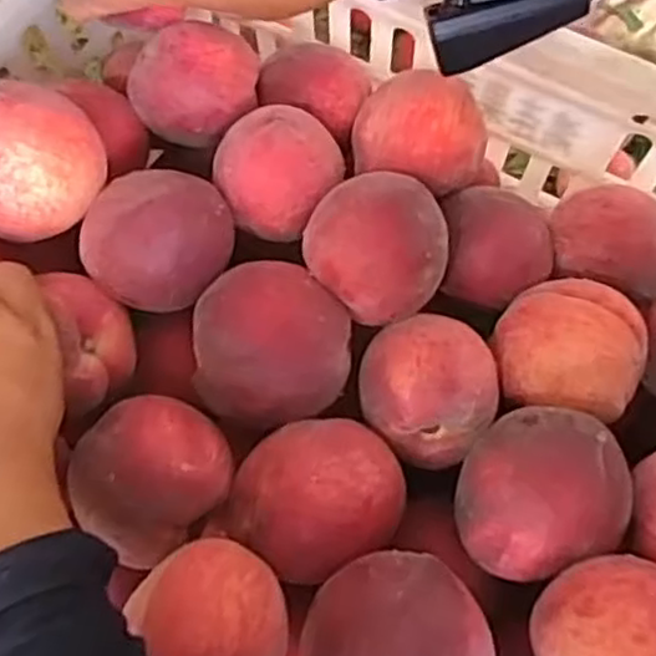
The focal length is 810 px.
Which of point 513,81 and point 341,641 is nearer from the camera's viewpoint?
point 341,641

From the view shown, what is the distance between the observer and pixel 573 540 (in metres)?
0.326

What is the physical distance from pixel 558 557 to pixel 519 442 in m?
0.045

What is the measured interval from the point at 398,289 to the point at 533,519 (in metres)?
0.108

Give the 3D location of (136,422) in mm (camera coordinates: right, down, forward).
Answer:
(-79, 37, 348)

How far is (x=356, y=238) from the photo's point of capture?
1.161ft

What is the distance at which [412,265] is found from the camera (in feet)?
1.174

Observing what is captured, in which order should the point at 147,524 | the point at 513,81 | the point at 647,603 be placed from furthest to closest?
the point at 513,81, the point at 147,524, the point at 647,603

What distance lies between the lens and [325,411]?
37.8 centimetres

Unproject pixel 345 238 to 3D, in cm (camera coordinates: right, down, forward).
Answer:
(0.8, -4.1, 35.5)

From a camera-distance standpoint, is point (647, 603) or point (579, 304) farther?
point (579, 304)

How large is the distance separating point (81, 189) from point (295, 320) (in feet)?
0.374

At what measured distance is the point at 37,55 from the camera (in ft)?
1.390

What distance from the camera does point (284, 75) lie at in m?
0.419

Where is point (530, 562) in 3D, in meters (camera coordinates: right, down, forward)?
(0.081, 0.090, 0.335)

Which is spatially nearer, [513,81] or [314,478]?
[314,478]

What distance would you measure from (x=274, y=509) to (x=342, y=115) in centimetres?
20.6

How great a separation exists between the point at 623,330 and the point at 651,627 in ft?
0.398

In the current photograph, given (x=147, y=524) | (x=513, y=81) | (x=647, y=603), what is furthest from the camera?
(x=513, y=81)

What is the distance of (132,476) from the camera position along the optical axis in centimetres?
33.6

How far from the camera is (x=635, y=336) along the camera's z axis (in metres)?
0.363

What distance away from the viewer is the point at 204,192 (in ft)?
1.238

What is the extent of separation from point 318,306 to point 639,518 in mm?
159
